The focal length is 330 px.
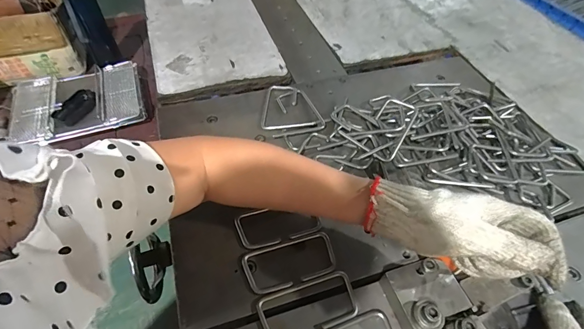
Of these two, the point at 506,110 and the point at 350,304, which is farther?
the point at 506,110

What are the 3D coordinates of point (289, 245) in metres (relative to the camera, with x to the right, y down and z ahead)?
(-0.003, 0.098, 0.395)

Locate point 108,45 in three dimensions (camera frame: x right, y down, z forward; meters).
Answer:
(-0.571, -0.371, 1.025)

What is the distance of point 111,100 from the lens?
2.880 ft

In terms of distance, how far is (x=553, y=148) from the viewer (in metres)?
0.508

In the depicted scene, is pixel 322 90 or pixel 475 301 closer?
pixel 475 301

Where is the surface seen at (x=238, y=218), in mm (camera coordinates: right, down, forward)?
(-68, 68, 415)

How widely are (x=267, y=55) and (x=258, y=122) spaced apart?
0.593 feet

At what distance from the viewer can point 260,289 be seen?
0.363 m

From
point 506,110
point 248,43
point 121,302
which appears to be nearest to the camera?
point 506,110

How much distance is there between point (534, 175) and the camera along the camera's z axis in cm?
47.5

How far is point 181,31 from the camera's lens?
677 millimetres

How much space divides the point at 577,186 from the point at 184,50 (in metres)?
0.684

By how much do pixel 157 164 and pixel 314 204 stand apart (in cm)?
15.9

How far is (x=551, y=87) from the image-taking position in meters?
0.623

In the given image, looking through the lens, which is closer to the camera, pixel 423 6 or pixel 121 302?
pixel 423 6

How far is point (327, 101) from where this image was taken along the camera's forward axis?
22.28 inches

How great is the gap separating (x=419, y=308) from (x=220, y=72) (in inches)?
19.16

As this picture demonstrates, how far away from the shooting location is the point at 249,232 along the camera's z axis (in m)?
0.404

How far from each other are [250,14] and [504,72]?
535mm

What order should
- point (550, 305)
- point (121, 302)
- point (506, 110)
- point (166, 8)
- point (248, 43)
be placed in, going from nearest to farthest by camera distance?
point (550, 305) < point (506, 110) < point (248, 43) < point (166, 8) < point (121, 302)

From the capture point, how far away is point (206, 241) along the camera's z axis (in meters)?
0.393

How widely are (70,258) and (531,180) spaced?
0.546m
